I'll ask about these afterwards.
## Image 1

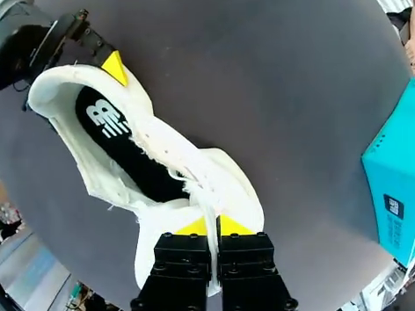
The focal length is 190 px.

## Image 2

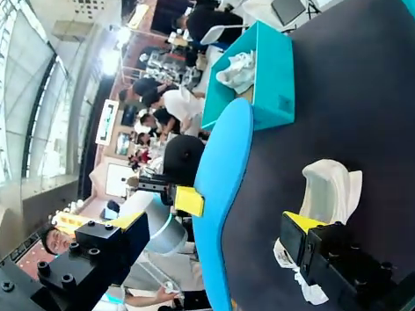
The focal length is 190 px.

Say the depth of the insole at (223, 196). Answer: 15.1 cm
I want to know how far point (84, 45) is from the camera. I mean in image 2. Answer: 435.7 cm
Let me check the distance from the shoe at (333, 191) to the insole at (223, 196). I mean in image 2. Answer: 20.2 cm
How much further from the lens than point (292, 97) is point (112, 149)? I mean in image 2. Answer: 597.6 cm
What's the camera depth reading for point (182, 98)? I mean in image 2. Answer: 224.9 cm
